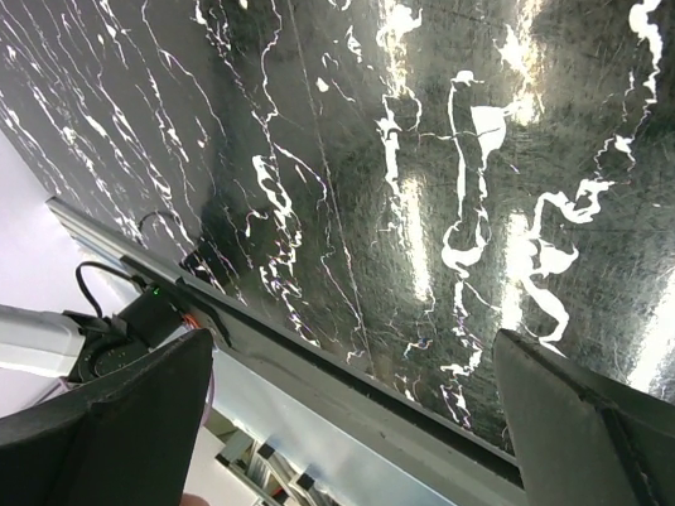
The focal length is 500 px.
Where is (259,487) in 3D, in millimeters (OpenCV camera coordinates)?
(-381, 1143, 2367)

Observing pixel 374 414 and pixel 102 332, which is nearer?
pixel 374 414

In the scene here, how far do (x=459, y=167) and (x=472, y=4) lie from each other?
0.063 metres

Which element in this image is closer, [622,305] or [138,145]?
[622,305]

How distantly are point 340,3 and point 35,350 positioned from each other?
1.534 feet

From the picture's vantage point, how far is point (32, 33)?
39.0 cm

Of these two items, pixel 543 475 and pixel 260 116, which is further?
pixel 260 116

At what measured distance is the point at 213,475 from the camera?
252.9cm

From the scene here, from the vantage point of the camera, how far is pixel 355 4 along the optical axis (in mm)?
184

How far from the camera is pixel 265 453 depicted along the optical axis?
0.963 meters

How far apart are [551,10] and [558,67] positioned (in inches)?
0.66

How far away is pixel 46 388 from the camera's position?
90.2cm

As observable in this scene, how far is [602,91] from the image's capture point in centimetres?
14.6

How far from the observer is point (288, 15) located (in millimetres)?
209

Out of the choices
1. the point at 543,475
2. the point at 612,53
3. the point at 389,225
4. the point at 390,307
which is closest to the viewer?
the point at 543,475

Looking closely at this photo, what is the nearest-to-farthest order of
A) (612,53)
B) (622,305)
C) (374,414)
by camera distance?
(612,53) → (622,305) → (374,414)

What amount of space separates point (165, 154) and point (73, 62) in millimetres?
95

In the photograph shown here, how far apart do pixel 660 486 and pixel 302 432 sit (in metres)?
0.678

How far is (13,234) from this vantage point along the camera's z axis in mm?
764

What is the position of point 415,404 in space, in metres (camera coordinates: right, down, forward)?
(0.062, 0.121, 0.387)

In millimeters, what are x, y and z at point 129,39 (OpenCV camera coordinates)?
(-124, -128, 304)

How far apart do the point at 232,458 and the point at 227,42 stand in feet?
8.206

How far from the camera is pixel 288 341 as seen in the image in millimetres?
498
